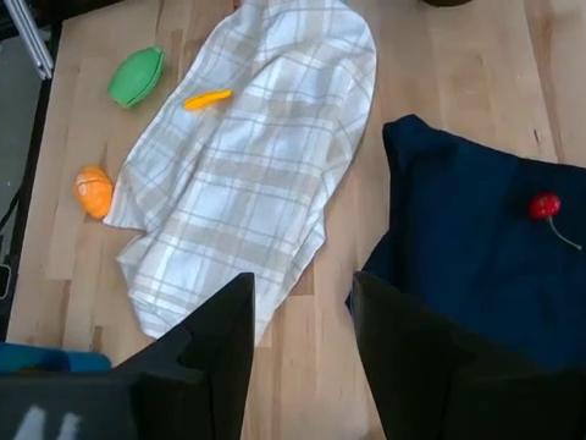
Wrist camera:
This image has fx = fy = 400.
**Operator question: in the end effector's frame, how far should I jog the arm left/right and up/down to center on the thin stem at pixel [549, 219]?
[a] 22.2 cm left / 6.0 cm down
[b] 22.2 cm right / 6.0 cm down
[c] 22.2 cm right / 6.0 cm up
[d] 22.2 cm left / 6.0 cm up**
b

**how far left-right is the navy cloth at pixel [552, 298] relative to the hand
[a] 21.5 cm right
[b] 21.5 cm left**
a

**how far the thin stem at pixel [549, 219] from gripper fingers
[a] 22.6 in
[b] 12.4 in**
b

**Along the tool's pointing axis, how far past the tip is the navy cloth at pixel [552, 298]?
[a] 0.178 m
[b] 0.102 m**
a

